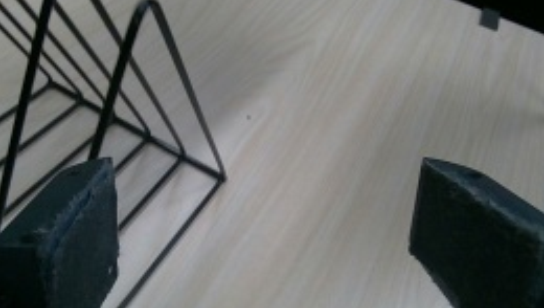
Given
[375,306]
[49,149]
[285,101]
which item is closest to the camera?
[375,306]

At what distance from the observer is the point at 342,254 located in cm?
30.1

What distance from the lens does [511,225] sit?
77mm

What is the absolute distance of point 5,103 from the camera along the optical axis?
1.058ft

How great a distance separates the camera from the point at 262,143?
0.351 metres

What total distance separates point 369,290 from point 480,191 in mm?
217

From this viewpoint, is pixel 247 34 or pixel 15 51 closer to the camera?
pixel 15 51

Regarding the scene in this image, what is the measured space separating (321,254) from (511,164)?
20.3cm

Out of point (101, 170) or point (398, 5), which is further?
point (398, 5)

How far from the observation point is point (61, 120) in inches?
12.68

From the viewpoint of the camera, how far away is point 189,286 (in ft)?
0.858

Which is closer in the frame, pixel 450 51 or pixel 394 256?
pixel 394 256

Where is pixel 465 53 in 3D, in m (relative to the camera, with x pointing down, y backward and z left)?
(-0.107, -0.507, -0.204)

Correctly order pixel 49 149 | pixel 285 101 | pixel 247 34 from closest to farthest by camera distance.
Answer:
pixel 49 149
pixel 285 101
pixel 247 34

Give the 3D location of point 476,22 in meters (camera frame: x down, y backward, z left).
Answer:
(-0.154, -0.558, -0.237)

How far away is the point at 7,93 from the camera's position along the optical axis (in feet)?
1.080

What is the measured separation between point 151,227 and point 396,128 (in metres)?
0.225

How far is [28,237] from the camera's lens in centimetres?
6.4

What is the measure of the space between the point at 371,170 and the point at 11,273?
31.7cm

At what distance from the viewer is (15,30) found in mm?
380

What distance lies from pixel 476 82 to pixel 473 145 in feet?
0.318

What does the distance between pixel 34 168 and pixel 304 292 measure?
193 mm

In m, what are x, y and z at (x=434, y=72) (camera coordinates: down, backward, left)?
(-0.081, -0.469, -0.159)
